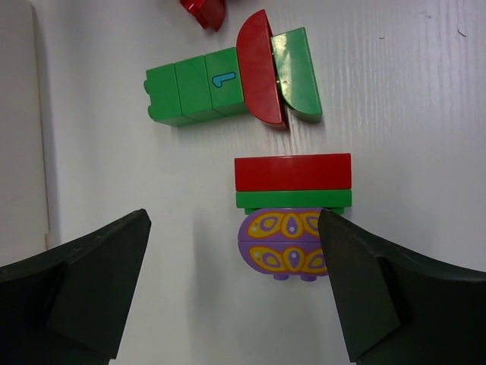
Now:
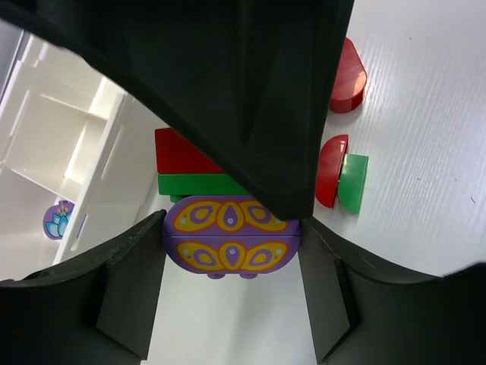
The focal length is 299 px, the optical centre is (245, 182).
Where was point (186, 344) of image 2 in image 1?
out of view
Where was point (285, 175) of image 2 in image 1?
moved
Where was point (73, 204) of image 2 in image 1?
out of view
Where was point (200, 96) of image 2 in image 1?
moved
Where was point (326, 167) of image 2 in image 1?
[254, 66]
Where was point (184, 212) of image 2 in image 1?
moved
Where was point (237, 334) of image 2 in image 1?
[235, 342]
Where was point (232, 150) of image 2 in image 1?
moved
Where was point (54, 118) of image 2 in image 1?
out of view
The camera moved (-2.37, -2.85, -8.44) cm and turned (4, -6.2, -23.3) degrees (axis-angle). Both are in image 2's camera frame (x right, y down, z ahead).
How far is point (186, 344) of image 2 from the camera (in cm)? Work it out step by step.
In image 1: out of view, so can't triangulate
Estimated depth ~ 30.1 cm
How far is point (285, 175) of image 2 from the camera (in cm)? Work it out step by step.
In image 1: it moved, so can't triangulate
Estimated depth ~ 9.0 cm
